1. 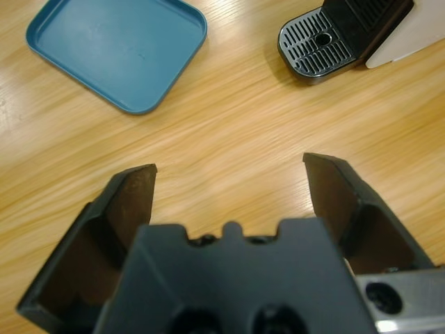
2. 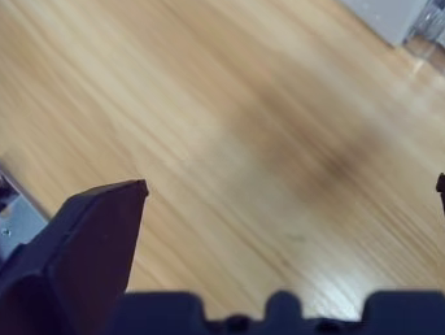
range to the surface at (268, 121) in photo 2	11.3 inches
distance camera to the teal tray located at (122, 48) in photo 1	11.1 inches
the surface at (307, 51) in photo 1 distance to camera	9.9 inches
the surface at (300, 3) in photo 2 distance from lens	11.8 inches
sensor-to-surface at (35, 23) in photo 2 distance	13.1 inches
